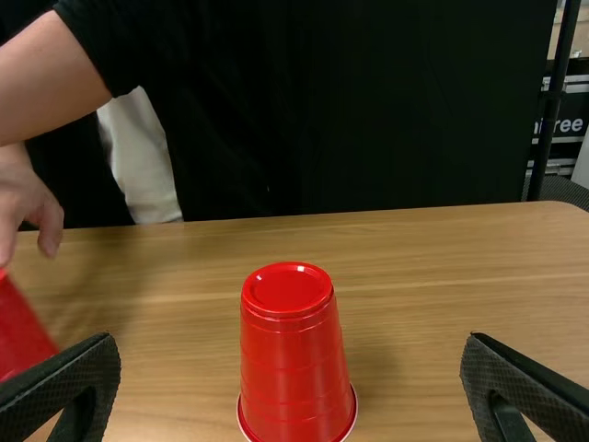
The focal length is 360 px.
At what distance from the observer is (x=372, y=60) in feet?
2.305

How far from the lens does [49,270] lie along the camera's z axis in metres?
0.521

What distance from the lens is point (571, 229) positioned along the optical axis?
0.516m

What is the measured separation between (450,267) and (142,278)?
0.405 m

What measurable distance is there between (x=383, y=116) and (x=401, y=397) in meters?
0.601

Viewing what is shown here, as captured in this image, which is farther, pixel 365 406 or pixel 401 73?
pixel 401 73

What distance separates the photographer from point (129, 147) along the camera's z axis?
0.608 meters

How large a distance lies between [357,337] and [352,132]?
1.642 feet

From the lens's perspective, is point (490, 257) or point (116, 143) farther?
point (116, 143)

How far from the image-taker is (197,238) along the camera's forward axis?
58.3 centimetres

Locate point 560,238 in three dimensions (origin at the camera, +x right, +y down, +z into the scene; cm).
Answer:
(38.1, 2.2, 49.6)

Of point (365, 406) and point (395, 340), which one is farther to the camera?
point (395, 340)

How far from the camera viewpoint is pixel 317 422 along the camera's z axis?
239 millimetres

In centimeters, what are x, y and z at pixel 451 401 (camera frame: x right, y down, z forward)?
(12.8, 14.1, 27.8)

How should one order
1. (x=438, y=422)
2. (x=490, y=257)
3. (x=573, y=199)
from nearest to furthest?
(x=438, y=422), (x=490, y=257), (x=573, y=199)

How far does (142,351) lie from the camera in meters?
0.355

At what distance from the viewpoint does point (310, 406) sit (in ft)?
0.770

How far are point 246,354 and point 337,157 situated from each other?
57.8 centimetres

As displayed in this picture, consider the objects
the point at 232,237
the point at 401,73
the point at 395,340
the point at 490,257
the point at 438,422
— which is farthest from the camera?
the point at 401,73

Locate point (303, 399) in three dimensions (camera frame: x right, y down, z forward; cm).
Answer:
(1.0, 11.5, 23.2)

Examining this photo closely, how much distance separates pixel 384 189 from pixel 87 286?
2.024ft

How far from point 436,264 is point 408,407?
22.5cm

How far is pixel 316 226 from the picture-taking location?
58.8 centimetres
